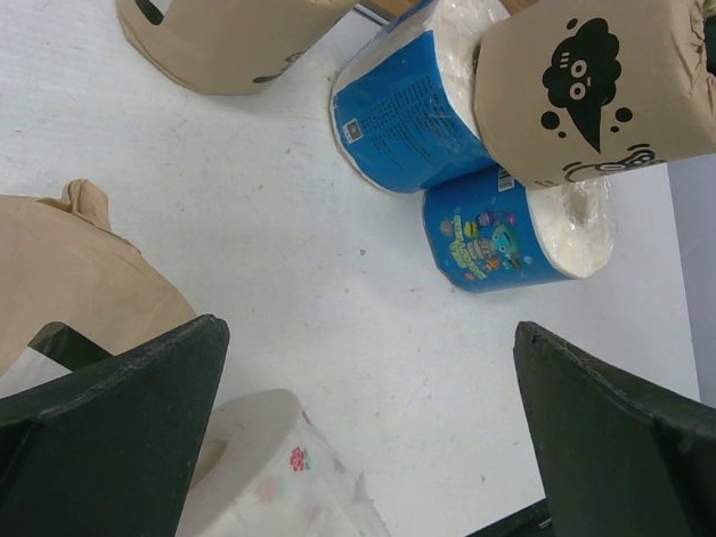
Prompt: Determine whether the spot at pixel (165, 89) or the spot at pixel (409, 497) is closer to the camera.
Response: spot at pixel (165, 89)

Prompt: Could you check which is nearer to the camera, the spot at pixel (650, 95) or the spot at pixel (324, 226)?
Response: spot at pixel (650, 95)

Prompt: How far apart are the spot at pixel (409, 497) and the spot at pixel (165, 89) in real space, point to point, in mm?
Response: 312

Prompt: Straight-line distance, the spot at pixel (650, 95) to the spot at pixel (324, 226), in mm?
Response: 206

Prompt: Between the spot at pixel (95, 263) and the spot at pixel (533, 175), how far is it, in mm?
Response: 235

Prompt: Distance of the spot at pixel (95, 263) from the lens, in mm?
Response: 170

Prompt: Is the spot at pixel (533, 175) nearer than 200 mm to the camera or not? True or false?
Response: false

